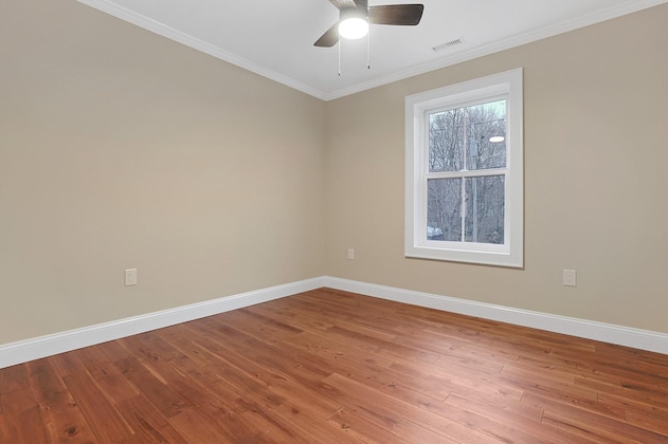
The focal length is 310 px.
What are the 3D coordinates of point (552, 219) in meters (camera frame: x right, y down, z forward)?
(1.82, -0.02, 2.62)

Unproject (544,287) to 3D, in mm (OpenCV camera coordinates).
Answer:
(1782, 551, 2658)

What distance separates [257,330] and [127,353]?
92 cm

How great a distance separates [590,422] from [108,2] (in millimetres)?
3936

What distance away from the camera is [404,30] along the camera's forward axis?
2625 millimetres

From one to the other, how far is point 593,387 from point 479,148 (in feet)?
7.10

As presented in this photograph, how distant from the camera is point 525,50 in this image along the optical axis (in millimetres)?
2723

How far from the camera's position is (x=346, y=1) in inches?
75.3

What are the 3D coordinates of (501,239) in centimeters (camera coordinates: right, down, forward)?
(160, 17, 300)

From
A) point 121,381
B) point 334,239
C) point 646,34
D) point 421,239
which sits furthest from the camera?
point 334,239

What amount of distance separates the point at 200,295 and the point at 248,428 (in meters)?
1.76

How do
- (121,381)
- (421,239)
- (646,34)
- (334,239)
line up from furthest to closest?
(334,239) → (421,239) → (646,34) → (121,381)

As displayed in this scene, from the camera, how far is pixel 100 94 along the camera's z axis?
2.33m

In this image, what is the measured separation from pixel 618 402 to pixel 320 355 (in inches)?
65.1

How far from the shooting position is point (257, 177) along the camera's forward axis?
11.2 ft

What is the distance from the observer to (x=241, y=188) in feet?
10.7

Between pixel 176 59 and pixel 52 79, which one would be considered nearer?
pixel 52 79

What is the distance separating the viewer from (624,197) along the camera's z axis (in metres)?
2.33

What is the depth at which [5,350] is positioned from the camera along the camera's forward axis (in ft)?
6.43

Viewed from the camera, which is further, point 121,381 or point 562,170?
point 562,170

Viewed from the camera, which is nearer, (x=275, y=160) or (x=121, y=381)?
(x=121, y=381)

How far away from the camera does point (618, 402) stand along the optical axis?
5.32 ft

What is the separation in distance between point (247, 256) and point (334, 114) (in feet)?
7.12
